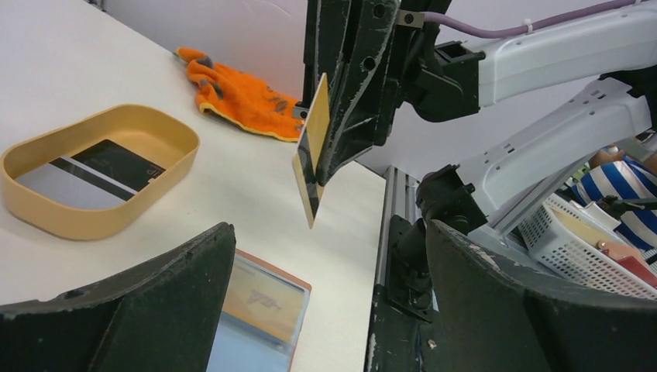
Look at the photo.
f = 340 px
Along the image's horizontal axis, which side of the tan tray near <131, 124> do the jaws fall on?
right
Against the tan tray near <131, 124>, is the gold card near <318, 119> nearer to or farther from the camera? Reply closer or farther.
closer
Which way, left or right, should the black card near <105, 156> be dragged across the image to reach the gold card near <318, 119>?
right
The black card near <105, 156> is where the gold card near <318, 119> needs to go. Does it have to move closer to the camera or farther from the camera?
farther
